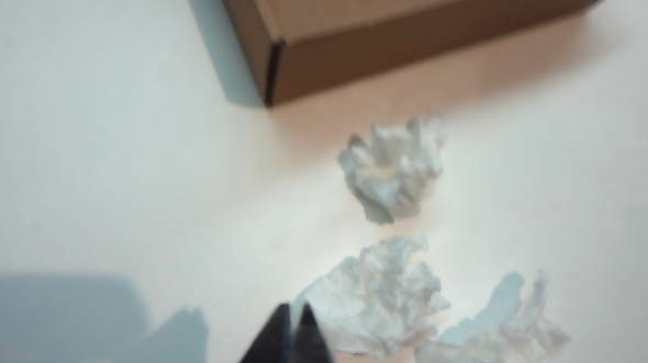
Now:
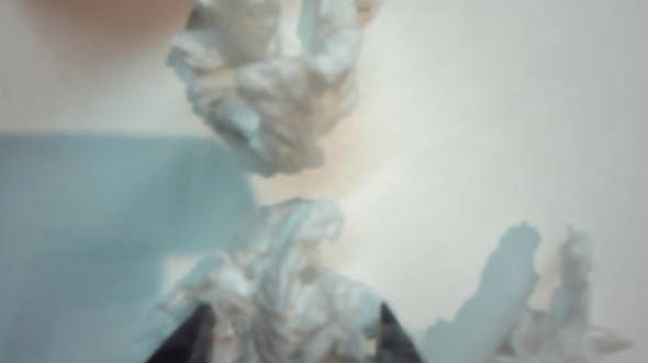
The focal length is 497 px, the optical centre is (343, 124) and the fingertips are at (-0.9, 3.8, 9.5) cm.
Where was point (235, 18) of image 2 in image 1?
[392, 144]
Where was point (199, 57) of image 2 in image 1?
[363, 158]
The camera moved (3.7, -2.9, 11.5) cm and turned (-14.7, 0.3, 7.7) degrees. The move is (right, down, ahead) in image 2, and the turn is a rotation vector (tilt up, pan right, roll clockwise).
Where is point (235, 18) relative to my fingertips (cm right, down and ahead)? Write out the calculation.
In image 1: (392, 144)
Lens distortion: small
Corrected for the turn = (392, 144) rotated by (14.7, -0.3, -7.7) degrees = (384, 8)
Parallax in x = 384 - 235 = 149 px
Pixels from centre = 384 - 343 = 41 px
Depth = (focal length * move right - pixels from centre * move ahead) / parallax = (497 * 3.7 - 41 * 11.5) / 149 = (1838.9 - 471.5) / 149 = 1367.4 / 149 = 9.2 cm
Right of the camera = (x - centre x) * depth / focal length = (235 - 343) * 9.2 / 497 = -2.0 cm
Down from the camera = (y - centre y) * depth / focal length = (18 - 124) * 9.2 / 497 = -2.0 cm
From the fingertips = (right, down, depth) - fingertips = (-2.0, -2.0, 9.2) - (-0.9, 3.8, 9.5) = (-1.1, -5.8, -0.3) cm
Between the fingers? no
